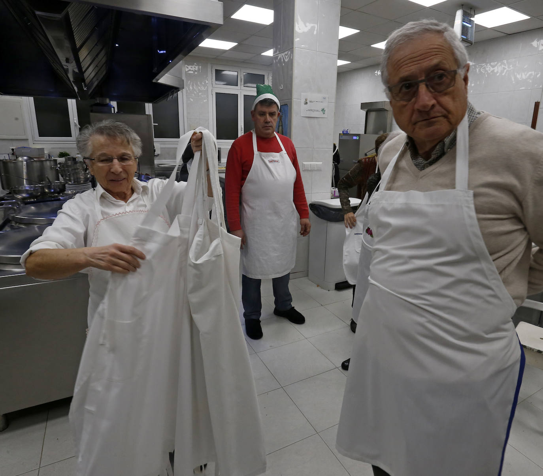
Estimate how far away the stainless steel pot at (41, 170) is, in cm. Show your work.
Edges: (24, 171), (58, 171)
Physical size ~ 25.0 cm
Size in pixels = 58 - 24 = 34 px
Focal length ~ 330 px
Depth = focal length * physical size / size in pixels = 330 * 25.0 / 34 = 242.6 cm
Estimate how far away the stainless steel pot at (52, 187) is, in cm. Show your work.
Edges: (43, 188), (65, 187)
Physical size ~ 14.7 cm
Size in pixels = sqrt((65 - 43)**2 + (188 - 187)**2) = 22 px
Depth = focal length * physical size / size in pixels = 330 * 14.7 / 22 = 220.5 cm
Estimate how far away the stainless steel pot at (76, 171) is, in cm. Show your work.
Edges: (59, 173), (89, 173)
Physical size ~ 26.9 cm
Size in pixels = 89 - 59 = 30 px
Depth = focal length * physical size / size in pixels = 330 * 26.9 / 30 = 295.9 cm
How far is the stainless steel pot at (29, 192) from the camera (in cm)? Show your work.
Edges: (11, 192), (44, 190)
Physical size ~ 20.7 cm
Size in pixels = sqrt((44 - 11)**2 + (192 - 190)**2) = 33 px
Depth = focal length * physical size / size in pixels = 330 * 20.7 / 33 = 207.0 cm
